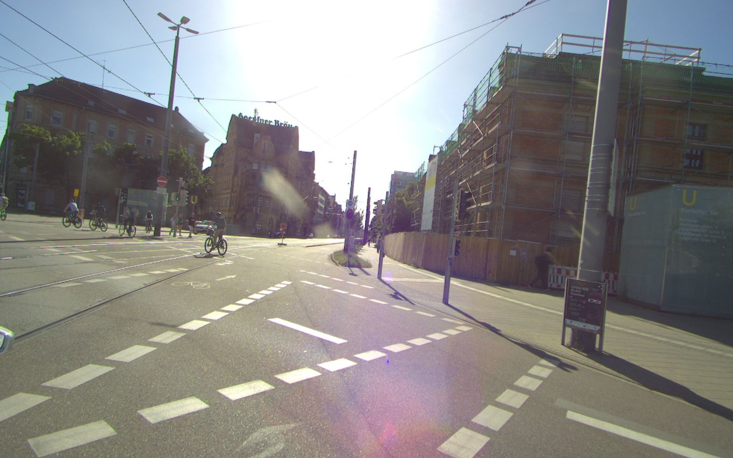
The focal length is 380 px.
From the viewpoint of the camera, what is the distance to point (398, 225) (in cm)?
6916

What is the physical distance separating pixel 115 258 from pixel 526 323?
1187 cm

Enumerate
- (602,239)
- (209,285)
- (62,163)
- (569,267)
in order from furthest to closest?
1. (62,163)
2. (569,267)
3. (209,285)
4. (602,239)

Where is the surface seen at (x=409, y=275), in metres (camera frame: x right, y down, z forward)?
(1.92, 1.61, 17.47)

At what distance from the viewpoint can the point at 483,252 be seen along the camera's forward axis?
59.6 ft

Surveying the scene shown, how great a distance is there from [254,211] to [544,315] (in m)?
61.2

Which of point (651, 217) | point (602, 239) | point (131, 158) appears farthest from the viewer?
point (131, 158)

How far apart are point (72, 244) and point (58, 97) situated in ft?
178

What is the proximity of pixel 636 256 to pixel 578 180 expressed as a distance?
8084 millimetres

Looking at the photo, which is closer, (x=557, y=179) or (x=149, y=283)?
(x=149, y=283)

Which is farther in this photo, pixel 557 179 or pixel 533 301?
pixel 557 179

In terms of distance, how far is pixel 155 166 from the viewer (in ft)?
176

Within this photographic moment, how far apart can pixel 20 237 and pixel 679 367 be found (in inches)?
805

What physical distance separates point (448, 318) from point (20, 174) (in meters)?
66.9

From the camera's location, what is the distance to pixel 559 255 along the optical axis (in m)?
17.4

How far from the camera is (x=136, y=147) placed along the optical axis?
200 ft

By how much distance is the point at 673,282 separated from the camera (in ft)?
41.2

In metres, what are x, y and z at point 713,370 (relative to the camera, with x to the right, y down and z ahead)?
(5.85, 2.14, 6.38)

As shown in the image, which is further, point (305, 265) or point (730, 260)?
point (305, 265)

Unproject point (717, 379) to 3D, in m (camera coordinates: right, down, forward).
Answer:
(5.53, 2.13, 5.97)

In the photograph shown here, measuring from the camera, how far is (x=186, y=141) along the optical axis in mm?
66139

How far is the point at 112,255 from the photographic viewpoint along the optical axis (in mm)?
12095

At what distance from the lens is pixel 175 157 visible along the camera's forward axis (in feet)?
183
